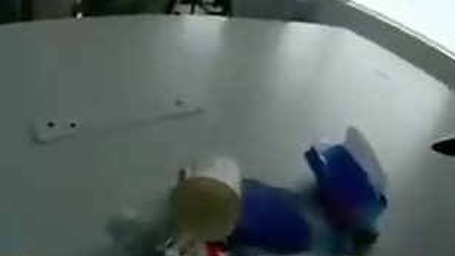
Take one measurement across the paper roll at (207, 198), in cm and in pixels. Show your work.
Actual size ~ 6.6 cm
Endpoints: (170, 198), (240, 198)
Apparent size = 240 - 170 = 70 px
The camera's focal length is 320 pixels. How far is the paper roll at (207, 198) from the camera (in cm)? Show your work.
Depth = focal length * actual size / apparent size = 320 * 6.6 / 70 = 30.2 cm
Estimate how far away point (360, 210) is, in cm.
32.8
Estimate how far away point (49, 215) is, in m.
0.31
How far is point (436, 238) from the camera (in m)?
0.34
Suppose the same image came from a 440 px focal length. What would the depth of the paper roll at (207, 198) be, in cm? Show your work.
Depth = focal length * actual size / apparent size = 440 * 6.6 / 70 = 41.5 cm
